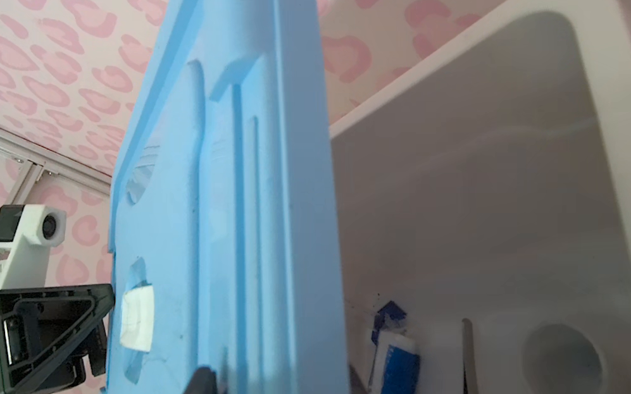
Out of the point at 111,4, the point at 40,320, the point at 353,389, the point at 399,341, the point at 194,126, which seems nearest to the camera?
the point at 353,389

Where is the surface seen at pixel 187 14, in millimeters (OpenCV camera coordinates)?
(-48, -64, 147)

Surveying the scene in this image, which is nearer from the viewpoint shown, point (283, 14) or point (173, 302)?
point (283, 14)

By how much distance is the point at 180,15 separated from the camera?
0.149 m

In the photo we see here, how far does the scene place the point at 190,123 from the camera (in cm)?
14.3

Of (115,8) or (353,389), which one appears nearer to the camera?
(353,389)

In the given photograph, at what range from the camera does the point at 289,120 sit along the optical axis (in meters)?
0.087

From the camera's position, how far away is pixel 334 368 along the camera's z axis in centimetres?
7.6

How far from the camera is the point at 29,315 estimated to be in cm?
29.6

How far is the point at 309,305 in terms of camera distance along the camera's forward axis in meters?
0.077

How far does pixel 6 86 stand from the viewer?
0.622 meters

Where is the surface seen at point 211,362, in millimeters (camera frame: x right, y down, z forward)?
(-22, 31, 89)

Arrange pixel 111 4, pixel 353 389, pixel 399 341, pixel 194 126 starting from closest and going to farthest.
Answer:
pixel 353 389 < pixel 194 126 < pixel 399 341 < pixel 111 4

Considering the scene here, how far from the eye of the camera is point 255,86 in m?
0.093

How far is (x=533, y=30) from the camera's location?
170mm

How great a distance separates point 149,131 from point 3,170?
74.9cm

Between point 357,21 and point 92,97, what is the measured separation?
0.432m

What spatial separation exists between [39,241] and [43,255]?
0.018 meters

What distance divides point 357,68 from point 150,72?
27.3 cm

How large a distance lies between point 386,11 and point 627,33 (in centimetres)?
25.3

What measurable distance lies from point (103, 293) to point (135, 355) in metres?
0.130

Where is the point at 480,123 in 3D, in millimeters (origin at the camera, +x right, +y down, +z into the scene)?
(82, -36, 223)

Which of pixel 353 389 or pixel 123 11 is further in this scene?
pixel 123 11
